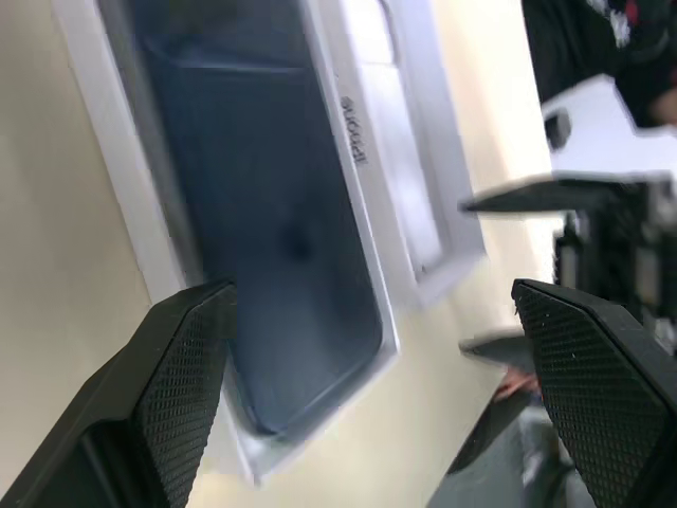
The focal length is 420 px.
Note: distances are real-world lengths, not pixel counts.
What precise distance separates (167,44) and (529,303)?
107 mm

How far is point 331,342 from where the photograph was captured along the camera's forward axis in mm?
133

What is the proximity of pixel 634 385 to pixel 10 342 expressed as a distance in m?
0.120

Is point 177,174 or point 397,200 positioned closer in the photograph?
point 177,174

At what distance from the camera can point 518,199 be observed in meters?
0.188

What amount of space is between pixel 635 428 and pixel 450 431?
0.212 metres

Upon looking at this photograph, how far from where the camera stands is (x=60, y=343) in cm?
9.8

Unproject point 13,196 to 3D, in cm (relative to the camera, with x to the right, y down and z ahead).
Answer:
(-7.3, -1.3, 9.2)

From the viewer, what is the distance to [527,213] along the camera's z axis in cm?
18.9

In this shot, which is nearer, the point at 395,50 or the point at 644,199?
the point at 644,199

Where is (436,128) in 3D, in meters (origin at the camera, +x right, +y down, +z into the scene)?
(0.058, -0.076, 0.249)

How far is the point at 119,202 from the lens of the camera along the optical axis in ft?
0.352

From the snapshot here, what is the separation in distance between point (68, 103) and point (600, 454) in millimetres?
135

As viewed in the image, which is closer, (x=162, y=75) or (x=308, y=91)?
(x=162, y=75)

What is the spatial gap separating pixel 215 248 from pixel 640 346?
91 mm

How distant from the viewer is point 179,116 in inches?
4.02

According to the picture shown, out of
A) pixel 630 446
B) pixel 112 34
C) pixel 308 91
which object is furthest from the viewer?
pixel 308 91

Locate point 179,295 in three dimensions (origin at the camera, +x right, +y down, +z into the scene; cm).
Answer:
(-3.2, 0.8, 8.3)

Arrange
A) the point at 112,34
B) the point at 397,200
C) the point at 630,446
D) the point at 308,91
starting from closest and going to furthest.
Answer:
the point at 630,446 → the point at 112,34 → the point at 308,91 → the point at 397,200

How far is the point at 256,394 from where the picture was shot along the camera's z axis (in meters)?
0.107

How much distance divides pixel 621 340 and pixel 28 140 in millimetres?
127

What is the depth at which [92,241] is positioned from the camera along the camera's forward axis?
0.103 metres

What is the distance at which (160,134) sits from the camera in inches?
3.92
